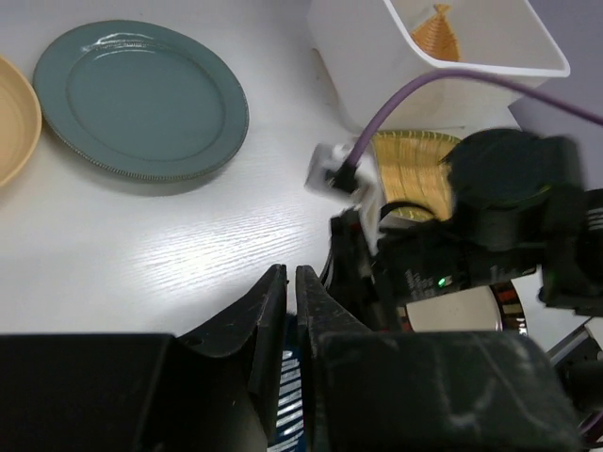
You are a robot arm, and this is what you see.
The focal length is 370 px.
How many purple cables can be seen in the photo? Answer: There is one purple cable.
Point (367, 334) and the bin @ (358, 48): which one is nearer to the camera? Tell me briefly. Answer: Point (367, 334) is closest.
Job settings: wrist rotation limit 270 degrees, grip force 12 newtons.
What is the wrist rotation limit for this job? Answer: The wrist rotation limit is 270 degrees.
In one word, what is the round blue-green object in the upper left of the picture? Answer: Plate
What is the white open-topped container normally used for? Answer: It is normally used for holding or storing things.
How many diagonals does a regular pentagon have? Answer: Five diagonals
